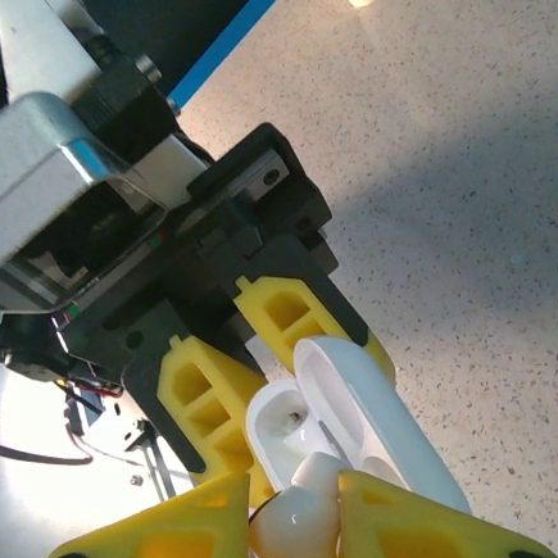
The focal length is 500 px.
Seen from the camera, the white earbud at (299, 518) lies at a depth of 8.5 cm.
